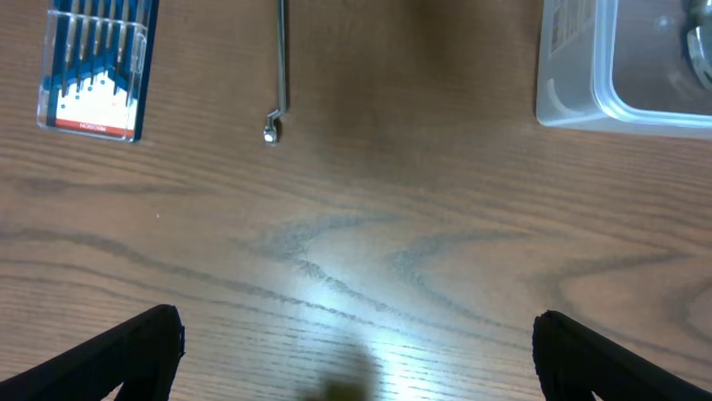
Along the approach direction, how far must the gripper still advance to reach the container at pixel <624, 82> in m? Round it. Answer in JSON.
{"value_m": 0.20}
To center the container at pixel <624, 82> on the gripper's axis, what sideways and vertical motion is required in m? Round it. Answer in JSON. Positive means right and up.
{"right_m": 0.19, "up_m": 0.03}
